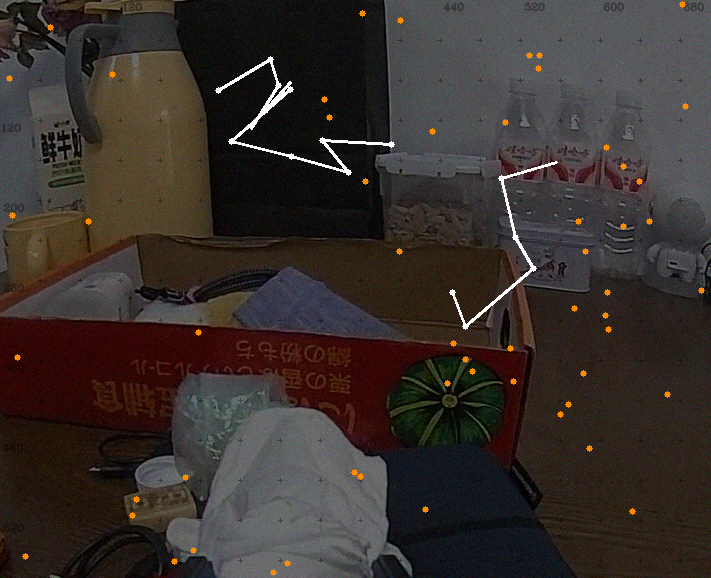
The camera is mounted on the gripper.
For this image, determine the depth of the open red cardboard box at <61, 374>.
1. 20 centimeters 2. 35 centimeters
2. 35 centimeters

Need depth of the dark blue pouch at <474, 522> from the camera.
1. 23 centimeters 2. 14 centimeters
1. 23 centimeters

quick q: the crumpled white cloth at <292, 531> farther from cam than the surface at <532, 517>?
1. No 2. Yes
1. No

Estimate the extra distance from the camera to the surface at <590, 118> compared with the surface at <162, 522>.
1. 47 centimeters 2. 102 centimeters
1. 47 centimeters

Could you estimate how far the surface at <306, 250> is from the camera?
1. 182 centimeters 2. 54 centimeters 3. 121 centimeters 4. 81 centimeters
2. 54 centimeters

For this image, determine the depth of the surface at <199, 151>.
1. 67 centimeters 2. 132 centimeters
1. 67 centimeters

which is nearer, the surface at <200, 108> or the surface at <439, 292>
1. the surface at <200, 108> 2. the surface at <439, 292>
2. the surface at <439, 292>

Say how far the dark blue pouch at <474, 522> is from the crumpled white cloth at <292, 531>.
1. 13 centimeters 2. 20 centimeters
1. 13 centimeters

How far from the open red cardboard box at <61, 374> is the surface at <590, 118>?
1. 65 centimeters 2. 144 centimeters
1. 65 centimeters

